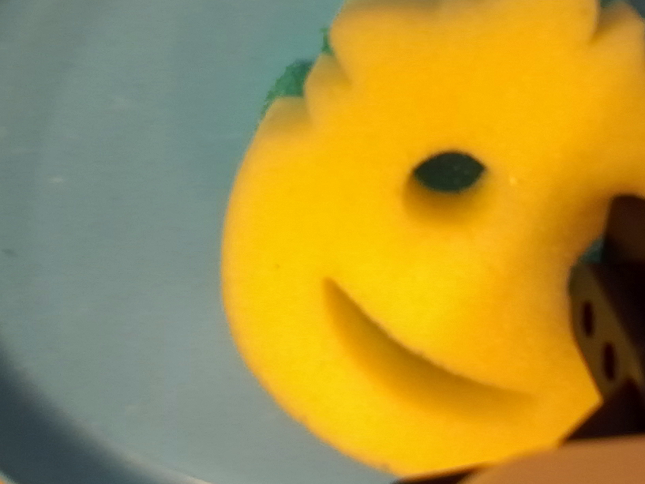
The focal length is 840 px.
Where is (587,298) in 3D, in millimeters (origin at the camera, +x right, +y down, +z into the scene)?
(46, 10, 143)

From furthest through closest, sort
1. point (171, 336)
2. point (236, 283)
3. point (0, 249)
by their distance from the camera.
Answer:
point (171, 336) → point (0, 249) → point (236, 283)

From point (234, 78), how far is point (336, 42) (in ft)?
0.143

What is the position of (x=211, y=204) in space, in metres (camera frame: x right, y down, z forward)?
(-0.026, -0.009, 0.197)

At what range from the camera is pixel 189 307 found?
0.218m

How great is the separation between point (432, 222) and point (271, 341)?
3.9 cm

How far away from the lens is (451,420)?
0.167 m

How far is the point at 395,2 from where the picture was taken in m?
0.135

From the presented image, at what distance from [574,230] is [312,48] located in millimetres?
65

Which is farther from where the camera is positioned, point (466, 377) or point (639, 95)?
point (466, 377)

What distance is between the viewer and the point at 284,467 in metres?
0.262

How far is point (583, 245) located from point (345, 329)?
0.047 meters

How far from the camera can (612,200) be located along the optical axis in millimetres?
146

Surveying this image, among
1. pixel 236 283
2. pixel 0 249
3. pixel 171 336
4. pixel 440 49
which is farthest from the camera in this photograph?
pixel 171 336

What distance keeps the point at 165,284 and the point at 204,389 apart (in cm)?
4.1

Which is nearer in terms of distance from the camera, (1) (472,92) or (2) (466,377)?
(1) (472,92)

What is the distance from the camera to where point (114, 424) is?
0.798ft

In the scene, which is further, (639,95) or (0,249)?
(0,249)

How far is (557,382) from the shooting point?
0.162m

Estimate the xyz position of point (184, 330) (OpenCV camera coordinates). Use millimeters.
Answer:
(-37, 24, 222)

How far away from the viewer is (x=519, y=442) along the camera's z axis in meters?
0.168

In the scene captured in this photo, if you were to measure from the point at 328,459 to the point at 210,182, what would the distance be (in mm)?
109

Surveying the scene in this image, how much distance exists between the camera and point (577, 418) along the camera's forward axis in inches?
6.52
